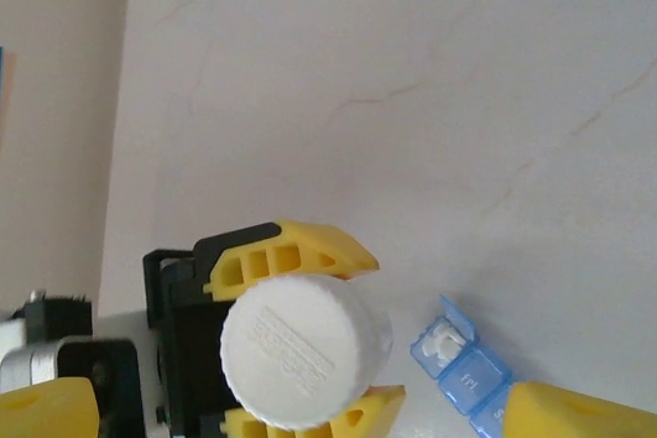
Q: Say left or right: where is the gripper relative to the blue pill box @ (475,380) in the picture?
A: left
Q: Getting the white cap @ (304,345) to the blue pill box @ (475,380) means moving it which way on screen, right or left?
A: right
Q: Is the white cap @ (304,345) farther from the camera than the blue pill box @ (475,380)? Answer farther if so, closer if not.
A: closer
